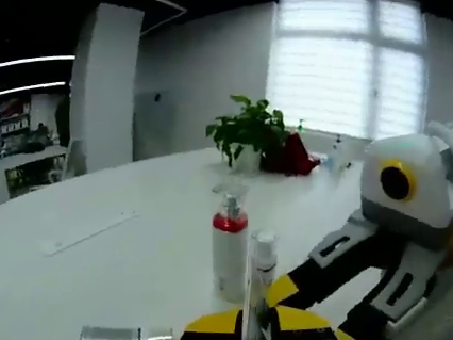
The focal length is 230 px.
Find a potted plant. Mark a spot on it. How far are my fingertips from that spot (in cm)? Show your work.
Where the fingertips would meet: at (248, 292), depth ≈ 12.4 cm
Potted plant: at (251, 134), depth ≈ 92.8 cm
Forward = object depth − fingertip depth = 92.8 − 12.4 = 80.4 cm
Right of the fingertips ≈ -0.2 cm
Down from the fingertips ≈ -34.7 cm
Straight-line distance = √(forward² + right² + down²) = √(80.4² + (-0.2)² + (-34.7)²) = 87.6 cm
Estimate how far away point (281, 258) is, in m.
0.429
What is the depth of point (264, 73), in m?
2.316
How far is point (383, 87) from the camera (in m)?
1.842
